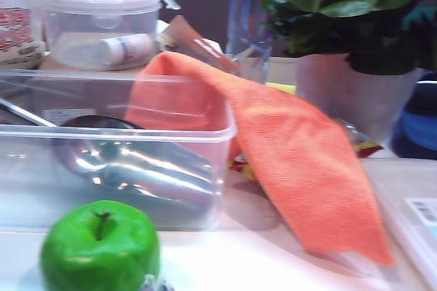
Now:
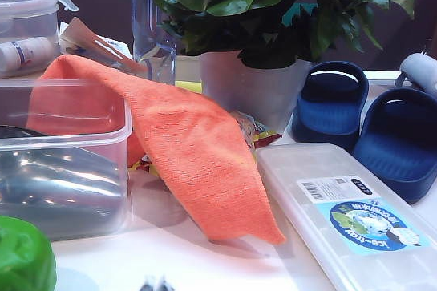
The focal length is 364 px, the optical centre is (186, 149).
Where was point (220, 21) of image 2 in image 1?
[330, 22]
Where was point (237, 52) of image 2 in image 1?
[344, 56]
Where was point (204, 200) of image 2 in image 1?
[305, 208]
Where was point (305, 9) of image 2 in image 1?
[426, 13]
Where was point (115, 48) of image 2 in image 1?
[213, 47]
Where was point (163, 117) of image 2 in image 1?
[264, 119]
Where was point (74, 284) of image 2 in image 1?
[170, 276]
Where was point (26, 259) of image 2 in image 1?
[140, 246]
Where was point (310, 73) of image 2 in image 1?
[417, 82]
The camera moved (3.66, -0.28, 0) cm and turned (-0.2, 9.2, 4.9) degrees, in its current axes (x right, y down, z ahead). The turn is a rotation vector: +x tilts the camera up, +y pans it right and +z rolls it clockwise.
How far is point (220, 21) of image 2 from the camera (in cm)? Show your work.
Same point in image 1: (330, 22)
Lens distortion: small
Without the rotation = (330, 22) rotated by (0.2, -9.2, -4.9) degrees = (255, 18)
Disparity in x = 255 - 220 = 35 px
Pixels from centre = 255 - 186 = 69 px
Depth = (focal length · move right - pixels from centre · move ahead) / disparity = (364 · 3.66 - 69 · 0) / 35 = (1332.24 - 0) / 35 = 1332.24 / 35 = 38.1 cm
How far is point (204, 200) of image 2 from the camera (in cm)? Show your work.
Same point in image 1: (305, 208)
Lens distortion: small
Without the rotation = (305, 208) rotated by (0.2, -9.2, -4.9) degrees = (247, 197)
Disparity in x = 247 - 204 = 43 px
Pixels from centre = 247 - 186 = 61 px
Depth = (focal length · move right - pixels from centre · move ahead) / disparity = (364 · 3.66 - 61 · 0) / 43 = (1332.24 - 0) / 43 = 1332.24 / 43 = 31.0 cm
